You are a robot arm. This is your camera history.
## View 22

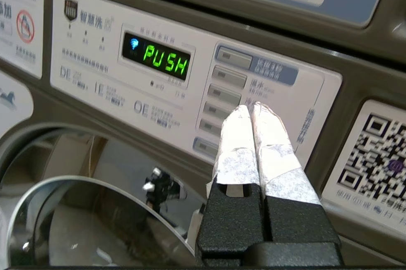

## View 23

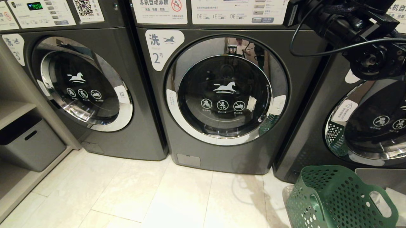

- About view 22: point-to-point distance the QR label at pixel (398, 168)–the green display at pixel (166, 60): 0.201m
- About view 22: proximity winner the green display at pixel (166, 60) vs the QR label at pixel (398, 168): the QR label
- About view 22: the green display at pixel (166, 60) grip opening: 0.022m
